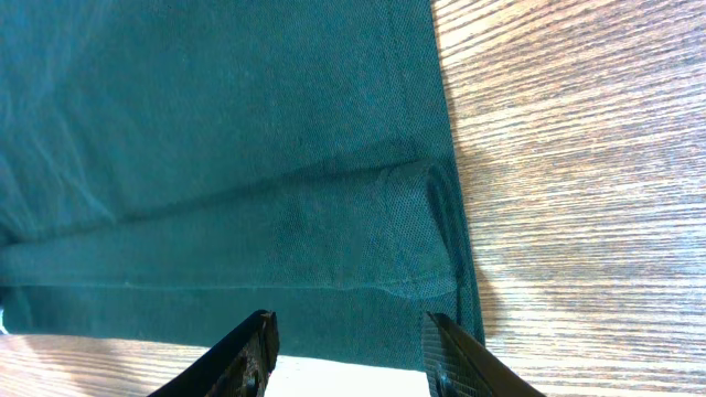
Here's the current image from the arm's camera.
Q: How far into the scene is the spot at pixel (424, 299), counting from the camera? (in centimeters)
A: 14.8
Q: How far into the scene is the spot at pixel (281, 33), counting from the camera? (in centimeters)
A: 15.1
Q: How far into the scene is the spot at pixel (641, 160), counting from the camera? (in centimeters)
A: 11.0
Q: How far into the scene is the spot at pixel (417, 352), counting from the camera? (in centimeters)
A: 15.6
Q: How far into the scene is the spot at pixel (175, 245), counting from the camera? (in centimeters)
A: 21.4
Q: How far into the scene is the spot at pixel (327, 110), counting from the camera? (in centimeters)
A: 15.0
